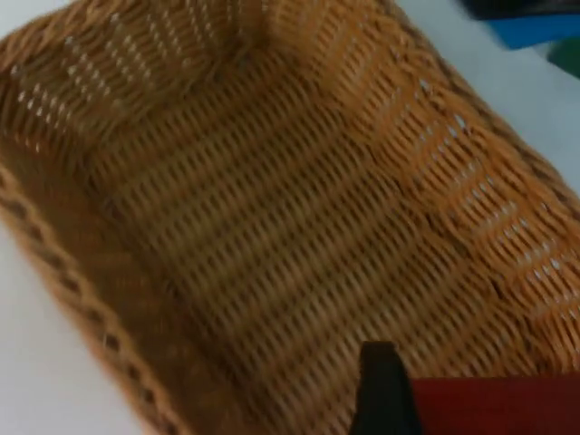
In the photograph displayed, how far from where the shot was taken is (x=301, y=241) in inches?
10.98

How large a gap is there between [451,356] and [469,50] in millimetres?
189

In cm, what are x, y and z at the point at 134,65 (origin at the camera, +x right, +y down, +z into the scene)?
(-7.8, -8.0, 27.6)

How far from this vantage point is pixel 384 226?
0.937 feet

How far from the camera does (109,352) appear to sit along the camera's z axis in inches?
7.97

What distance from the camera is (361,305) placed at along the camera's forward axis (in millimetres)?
271

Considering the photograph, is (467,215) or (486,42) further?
(486,42)

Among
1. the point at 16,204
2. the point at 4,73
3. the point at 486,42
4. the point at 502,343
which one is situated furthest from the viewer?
the point at 486,42

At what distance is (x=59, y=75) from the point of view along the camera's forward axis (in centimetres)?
25.4

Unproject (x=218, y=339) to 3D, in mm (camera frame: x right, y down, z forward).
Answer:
(-34, 52, 258)

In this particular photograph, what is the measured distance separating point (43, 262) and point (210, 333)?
8.2 cm

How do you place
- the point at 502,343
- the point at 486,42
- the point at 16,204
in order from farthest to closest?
the point at 486,42 > the point at 502,343 > the point at 16,204

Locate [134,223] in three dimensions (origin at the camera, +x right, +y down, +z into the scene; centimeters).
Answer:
(-7.8, -0.2, 27.3)

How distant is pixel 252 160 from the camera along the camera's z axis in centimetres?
29.1

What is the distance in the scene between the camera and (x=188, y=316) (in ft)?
0.852

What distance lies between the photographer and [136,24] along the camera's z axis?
263 mm

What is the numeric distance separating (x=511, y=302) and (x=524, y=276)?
1.6cm

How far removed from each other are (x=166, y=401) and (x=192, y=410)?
1.6 cm

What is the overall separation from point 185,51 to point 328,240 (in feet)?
0.405

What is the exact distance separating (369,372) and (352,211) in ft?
0.627

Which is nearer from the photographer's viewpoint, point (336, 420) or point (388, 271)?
point (336, 420)

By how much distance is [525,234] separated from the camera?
0.837 feet
